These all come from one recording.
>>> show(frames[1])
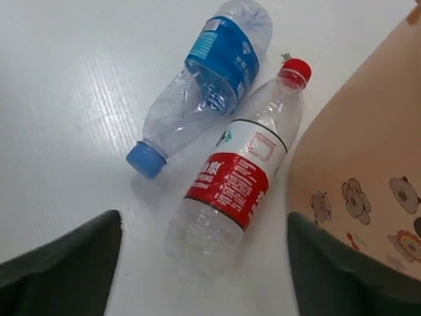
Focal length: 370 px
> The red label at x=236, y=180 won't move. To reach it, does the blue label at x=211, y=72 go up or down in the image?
down
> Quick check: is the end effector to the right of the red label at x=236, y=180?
No
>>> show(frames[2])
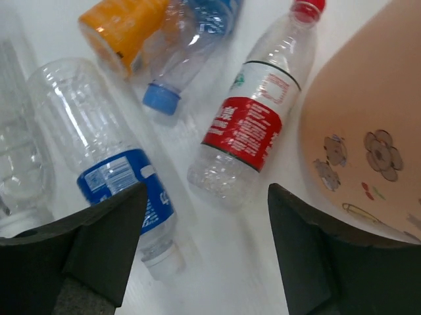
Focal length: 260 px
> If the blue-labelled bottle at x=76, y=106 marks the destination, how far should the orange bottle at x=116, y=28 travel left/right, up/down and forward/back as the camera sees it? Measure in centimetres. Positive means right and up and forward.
-4, -6, +2
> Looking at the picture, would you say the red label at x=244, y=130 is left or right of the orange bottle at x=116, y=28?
right
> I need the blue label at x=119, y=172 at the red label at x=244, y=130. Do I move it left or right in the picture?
right
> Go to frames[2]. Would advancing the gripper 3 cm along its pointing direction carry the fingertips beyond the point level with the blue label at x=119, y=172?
No
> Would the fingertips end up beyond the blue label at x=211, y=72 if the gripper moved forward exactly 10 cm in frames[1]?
No
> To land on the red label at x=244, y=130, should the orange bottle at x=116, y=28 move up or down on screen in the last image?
down
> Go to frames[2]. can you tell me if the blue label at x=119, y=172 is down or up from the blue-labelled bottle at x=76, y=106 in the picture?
down
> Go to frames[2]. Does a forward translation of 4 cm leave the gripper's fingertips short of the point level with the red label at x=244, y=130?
Yes
